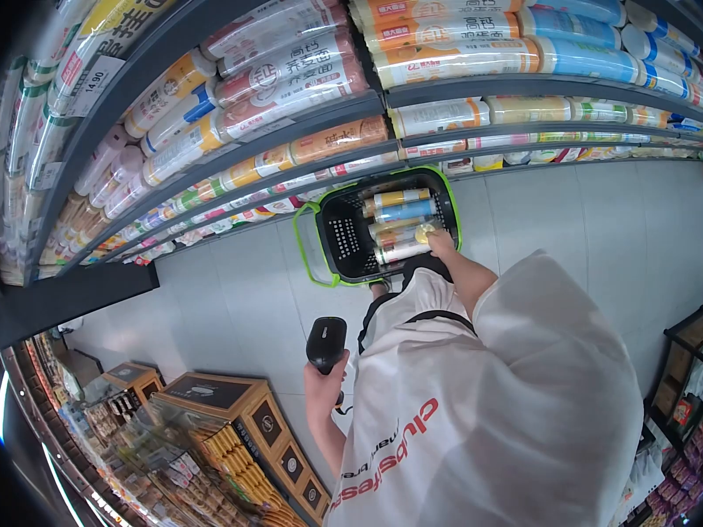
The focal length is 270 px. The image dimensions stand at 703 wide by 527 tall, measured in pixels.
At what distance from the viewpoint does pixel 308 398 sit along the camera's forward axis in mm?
390

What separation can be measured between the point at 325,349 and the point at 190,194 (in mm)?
691

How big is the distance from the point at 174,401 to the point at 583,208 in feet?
9.97

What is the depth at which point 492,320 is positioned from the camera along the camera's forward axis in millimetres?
270

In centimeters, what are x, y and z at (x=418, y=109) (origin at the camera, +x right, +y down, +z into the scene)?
(15.6, -37.2, 55.6)

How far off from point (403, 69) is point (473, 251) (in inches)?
48.26

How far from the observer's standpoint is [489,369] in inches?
8.21

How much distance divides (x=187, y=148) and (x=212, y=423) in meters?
1.61

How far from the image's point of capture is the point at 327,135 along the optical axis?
61.0 centimetres

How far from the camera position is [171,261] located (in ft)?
6.50

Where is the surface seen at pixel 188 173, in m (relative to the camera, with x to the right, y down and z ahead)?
(-0.337, -0.179, 0.453)

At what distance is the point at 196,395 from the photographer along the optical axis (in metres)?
1.67

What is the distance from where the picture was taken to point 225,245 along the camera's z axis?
5.661 ft

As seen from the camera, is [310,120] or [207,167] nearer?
[310,120]

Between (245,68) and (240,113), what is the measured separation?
11.1 cm

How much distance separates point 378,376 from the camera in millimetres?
386

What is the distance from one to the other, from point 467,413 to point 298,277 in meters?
1.48

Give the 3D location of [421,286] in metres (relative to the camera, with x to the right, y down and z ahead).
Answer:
(0.136, 0.045, 0.512)

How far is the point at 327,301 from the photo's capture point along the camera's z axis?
5.049ft
